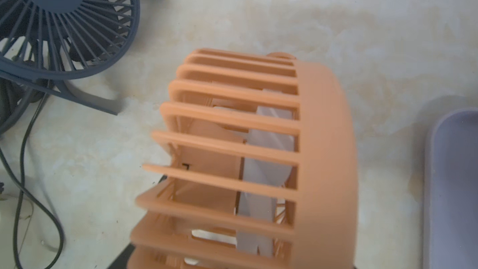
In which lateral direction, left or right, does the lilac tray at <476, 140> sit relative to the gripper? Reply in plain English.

The side of the gripper that the lilac tray at <476, 140> is on is the right.

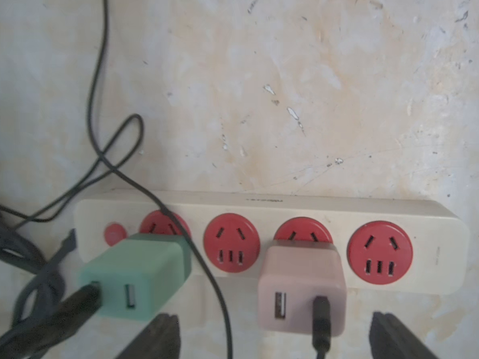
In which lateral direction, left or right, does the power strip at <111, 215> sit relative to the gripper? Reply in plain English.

The side of the gripper that the power strip at <111, 215> is on is the left.

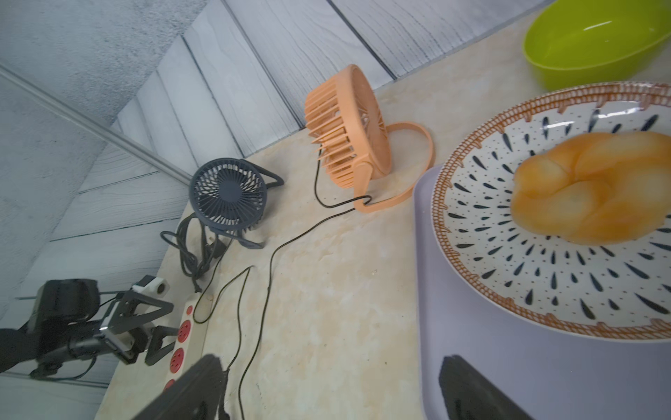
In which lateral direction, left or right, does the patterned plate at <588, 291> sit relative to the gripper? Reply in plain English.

The side of the gripper that the patterned plate at <588, 291> is on is the right.

